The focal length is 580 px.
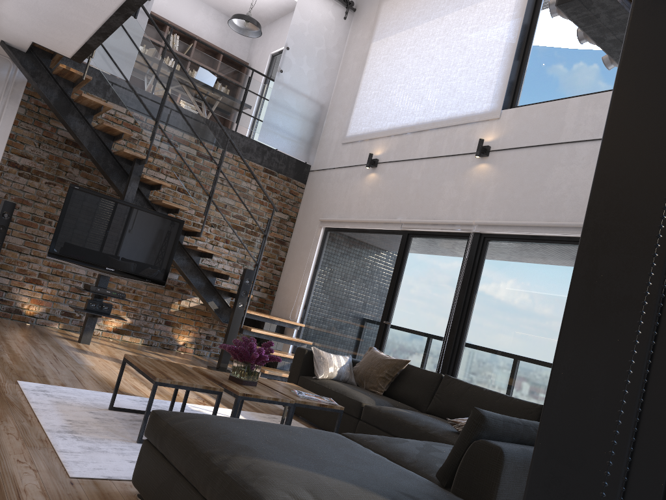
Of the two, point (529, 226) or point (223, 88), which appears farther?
point (223, 88)

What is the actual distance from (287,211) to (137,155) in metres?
2.58

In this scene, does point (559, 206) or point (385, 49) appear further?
point (385, 49)

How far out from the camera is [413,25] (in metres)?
7.25

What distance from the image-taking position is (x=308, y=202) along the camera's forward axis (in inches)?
319

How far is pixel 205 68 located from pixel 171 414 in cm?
598

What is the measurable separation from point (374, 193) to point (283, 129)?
6.00ft

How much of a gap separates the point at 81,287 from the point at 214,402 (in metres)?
2.87

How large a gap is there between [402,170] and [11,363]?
14.3 ft

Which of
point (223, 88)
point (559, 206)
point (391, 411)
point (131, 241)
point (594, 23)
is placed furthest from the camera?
point (223, 88)

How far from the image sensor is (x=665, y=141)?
600 mm

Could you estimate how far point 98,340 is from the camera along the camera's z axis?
643 cm

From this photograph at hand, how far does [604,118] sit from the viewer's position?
4.77 metres

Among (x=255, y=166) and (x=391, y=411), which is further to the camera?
(x=255, y=166)

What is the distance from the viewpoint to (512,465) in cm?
222

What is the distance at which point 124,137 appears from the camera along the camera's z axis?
6.12 metres

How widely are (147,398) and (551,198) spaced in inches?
143

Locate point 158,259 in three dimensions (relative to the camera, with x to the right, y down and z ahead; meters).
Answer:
(-1.87, 0.01, 6.16)

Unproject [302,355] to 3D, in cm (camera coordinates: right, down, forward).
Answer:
(-27, 85, 510)

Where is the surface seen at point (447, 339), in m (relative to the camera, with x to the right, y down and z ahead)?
(1.07, 0.76, 5.41)

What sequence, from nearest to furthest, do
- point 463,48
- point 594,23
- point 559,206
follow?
point 594,23 → point 559,206 → point 463,48

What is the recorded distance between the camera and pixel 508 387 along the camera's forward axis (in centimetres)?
489

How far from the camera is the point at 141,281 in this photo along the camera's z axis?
6079 mm
